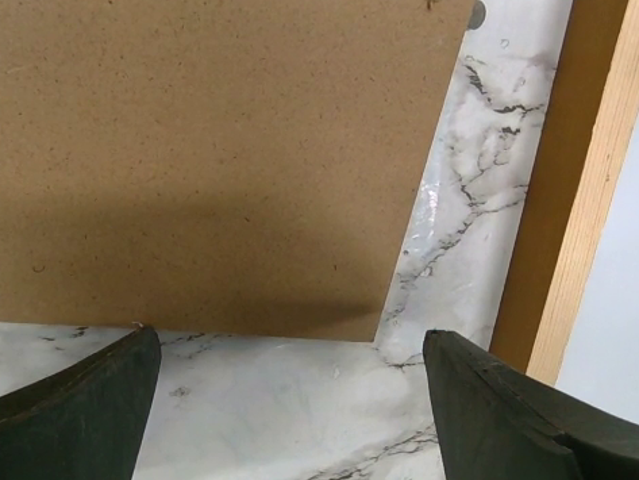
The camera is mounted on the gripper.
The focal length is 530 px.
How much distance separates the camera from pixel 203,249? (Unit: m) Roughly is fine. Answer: ~0.15 m
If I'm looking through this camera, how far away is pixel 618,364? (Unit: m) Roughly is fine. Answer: ~0.22 m
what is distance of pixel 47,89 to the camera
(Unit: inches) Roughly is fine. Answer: ~5 in
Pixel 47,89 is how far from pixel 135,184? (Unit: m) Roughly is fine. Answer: ~0.03 m
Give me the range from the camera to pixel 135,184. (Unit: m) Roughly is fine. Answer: ~0.13 m
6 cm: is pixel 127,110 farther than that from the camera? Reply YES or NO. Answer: YES
